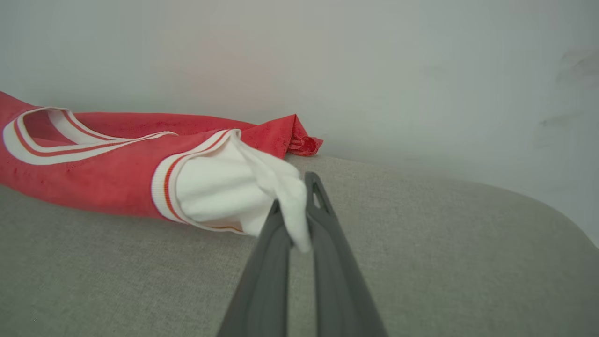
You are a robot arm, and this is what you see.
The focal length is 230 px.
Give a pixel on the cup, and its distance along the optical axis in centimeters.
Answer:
can't see any cup
Give a pixel on a plain pale wall, and its distance along the optical axis in centimeters.
Answer:
column 421, row 70, 34.7 cm
